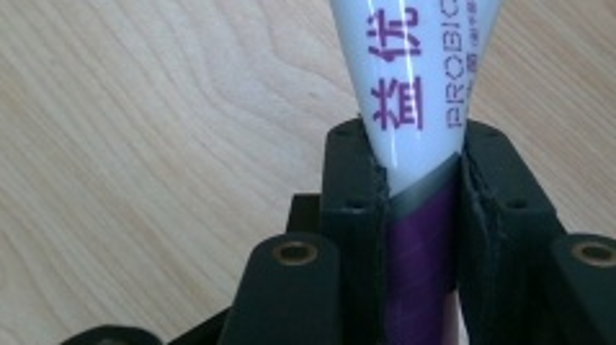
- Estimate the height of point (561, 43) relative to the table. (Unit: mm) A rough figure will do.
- 0 mm
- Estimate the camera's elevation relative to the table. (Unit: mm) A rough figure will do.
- 186 mm
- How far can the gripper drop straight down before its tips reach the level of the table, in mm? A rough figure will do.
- 78 mm
